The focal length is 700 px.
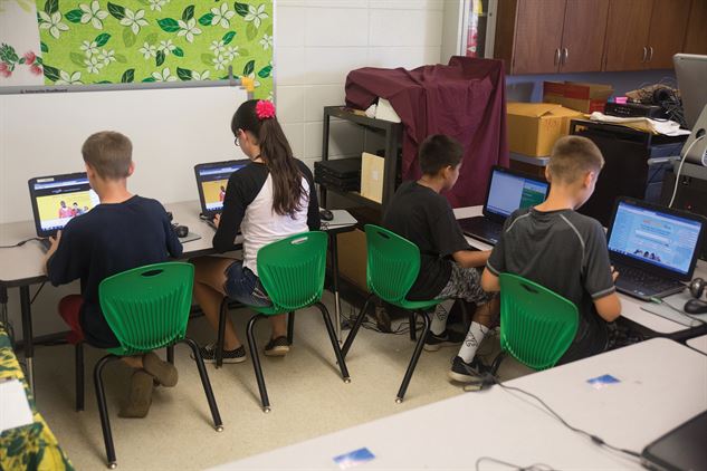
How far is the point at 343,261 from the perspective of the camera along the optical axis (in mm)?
4145

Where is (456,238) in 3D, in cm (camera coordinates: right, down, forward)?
(43, 1, 294)

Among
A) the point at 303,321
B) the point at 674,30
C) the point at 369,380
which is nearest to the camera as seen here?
the point at 369,380

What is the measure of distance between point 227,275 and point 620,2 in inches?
129

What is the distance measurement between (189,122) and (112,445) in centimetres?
171

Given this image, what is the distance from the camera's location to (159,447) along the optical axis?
8.93 ft

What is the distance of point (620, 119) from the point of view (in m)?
3.88

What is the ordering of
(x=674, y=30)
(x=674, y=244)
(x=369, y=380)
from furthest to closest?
(x=674, y=30), (x=369, y=380), (x=674, y=244)

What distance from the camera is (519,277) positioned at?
238 cm

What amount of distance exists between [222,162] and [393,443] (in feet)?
7.17

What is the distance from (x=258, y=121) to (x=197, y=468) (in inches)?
54.4

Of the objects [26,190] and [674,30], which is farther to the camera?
[674,30]

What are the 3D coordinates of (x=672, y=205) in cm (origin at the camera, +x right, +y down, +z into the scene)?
(138, -13, 304)

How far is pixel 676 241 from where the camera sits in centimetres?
259

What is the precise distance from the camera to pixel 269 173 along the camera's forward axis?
2934 mm

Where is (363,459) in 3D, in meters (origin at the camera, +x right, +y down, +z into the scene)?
(0.02, 0.47, 1.49)

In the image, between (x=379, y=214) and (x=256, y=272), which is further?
(x=379, y=214)

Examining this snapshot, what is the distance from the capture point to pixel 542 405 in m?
1.72

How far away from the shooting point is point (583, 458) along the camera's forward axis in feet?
4.96

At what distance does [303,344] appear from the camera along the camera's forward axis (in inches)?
141

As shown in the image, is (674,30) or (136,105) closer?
(136,105)

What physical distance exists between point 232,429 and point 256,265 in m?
0.67

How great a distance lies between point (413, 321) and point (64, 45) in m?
2.13
